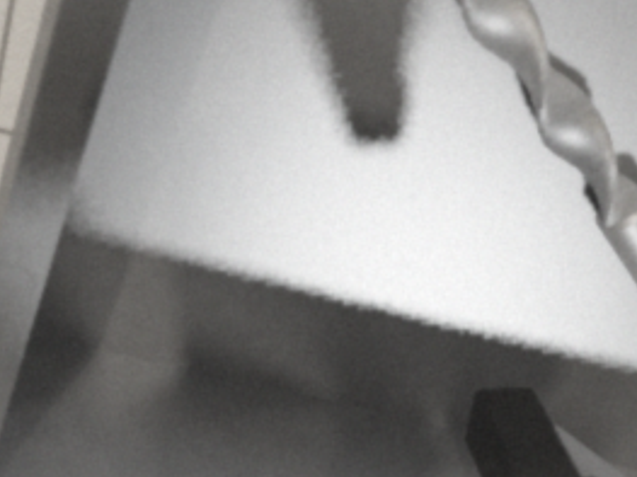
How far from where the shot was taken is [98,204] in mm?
138

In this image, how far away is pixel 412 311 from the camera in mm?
156

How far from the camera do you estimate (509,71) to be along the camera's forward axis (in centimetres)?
13.8

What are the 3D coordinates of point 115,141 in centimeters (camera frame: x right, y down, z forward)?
(-2.6, -1.2, 13.4)

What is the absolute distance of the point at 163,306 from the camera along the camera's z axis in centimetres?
14.8

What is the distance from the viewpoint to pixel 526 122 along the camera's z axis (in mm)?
142

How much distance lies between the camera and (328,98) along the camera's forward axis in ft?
0.445

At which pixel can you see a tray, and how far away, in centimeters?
(412,180), 14.4 centimeters

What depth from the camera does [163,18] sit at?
0.126 metres

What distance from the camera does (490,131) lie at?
0.142 m
